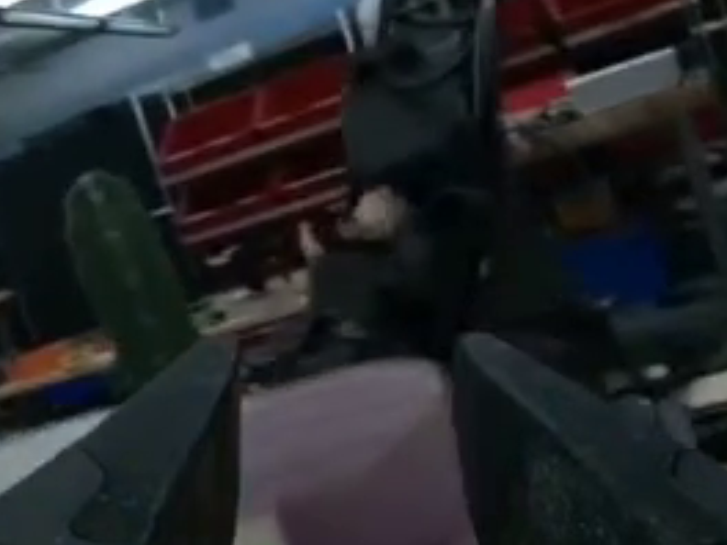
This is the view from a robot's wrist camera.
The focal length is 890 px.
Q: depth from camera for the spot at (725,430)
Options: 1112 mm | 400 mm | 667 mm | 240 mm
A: 667 mm
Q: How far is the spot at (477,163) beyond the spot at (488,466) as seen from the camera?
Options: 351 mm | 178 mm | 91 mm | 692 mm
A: 351 mm
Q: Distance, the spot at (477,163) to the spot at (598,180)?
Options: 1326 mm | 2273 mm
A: 2273 mm
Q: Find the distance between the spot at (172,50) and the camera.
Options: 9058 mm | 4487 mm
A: 4487 mm
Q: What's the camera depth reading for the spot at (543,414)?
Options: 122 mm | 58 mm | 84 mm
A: 84 mm
